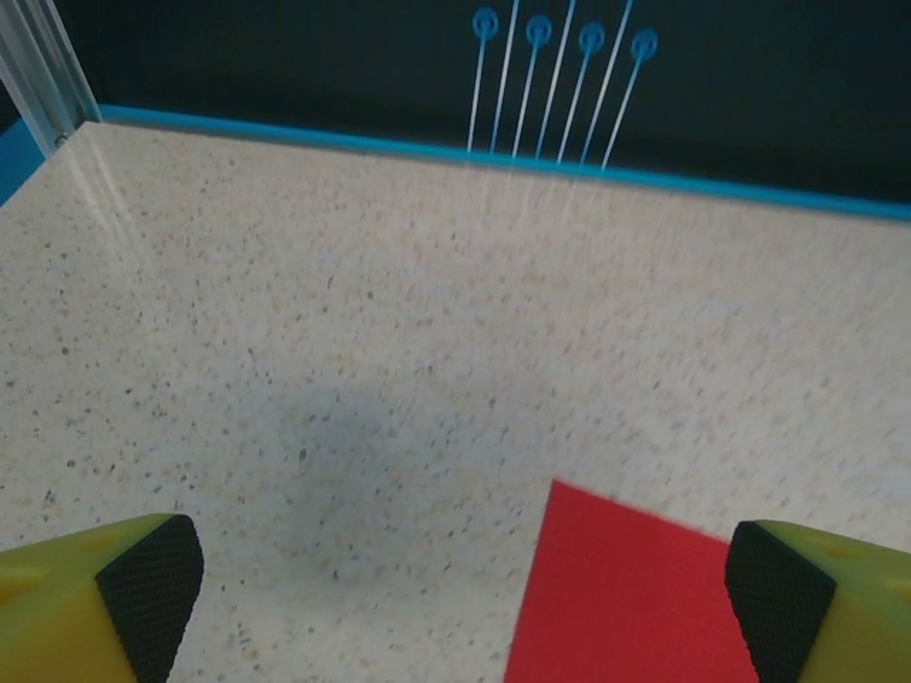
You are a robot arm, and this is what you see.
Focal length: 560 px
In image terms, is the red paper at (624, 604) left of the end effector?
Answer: No
